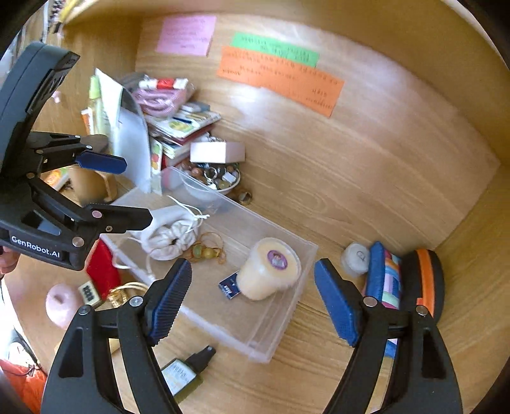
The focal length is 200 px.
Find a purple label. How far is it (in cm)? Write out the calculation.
Location: (277, 259)
Edge pixels: (269, 251), (285, 268)
Span in pixels = √((285 - 269)² + (268 - 251)²) = 23 px
True span ≈ 2.8 cm
Distance from the camera = focal length × true span / span in pixels = 200 × 2.8 / 23 = 24.3 cm
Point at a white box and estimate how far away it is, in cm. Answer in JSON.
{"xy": [208, 152], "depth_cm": 29.8}
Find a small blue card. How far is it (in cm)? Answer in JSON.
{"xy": [229, 288], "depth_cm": 24.7}
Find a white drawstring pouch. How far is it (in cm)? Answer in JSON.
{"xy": [168, 236], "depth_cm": 24.2}
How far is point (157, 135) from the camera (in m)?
0.268
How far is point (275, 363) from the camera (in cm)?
19.5
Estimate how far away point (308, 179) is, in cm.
32.5
